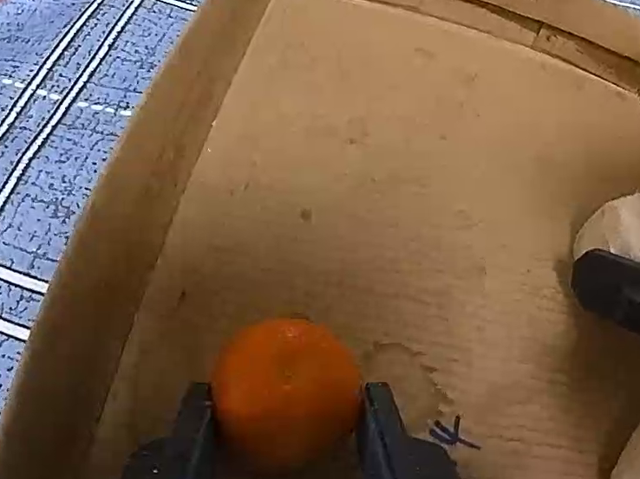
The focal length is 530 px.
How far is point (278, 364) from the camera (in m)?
0.11
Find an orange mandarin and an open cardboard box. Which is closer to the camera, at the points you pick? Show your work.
Orange mandarin: at (289, 404), depth ≈ 10.3 cm
Open cardboard box: at (163, 126), depth ≈ 14.2 cm
Compare the depths: 10.3 < 14.2
Closer to the camera: orange mandarin
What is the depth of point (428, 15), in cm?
22.5
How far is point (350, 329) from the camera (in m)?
0.14
